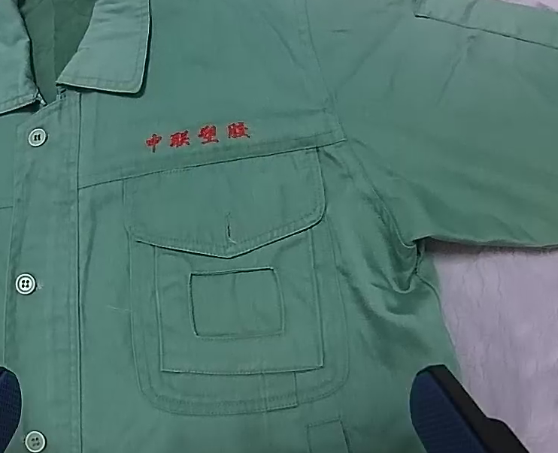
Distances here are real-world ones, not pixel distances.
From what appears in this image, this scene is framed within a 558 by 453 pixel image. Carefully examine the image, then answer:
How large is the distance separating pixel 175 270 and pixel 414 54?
0.230 meters

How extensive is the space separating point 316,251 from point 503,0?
0.893 feet

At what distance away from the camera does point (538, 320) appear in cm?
26.6

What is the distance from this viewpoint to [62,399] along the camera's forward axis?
0.268 metres

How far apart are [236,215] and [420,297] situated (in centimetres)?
12.9

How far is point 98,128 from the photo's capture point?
32.3cm

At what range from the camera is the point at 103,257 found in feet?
0.982

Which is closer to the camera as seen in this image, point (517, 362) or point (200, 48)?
point (517, 362)

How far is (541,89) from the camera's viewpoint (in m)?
0.300

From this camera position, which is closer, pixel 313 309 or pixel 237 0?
pixel 313 309

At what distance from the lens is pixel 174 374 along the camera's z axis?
275mm

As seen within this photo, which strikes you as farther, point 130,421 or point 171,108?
point 171,108

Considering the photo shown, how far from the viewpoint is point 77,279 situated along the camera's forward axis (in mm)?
295

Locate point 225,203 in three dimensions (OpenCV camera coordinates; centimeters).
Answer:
(-3.5, -1.5, 30.4)

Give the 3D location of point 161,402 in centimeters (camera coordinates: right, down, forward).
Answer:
(-7.1, 11.0, 26.8)

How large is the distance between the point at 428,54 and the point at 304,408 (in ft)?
0.847

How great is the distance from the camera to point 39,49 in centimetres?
33.9

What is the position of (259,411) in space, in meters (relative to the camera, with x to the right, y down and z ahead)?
(-0.009, 0.111, 0.264)

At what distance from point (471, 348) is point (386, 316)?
66 mm

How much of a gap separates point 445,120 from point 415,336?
0.147m

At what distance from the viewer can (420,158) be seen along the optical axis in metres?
0.295
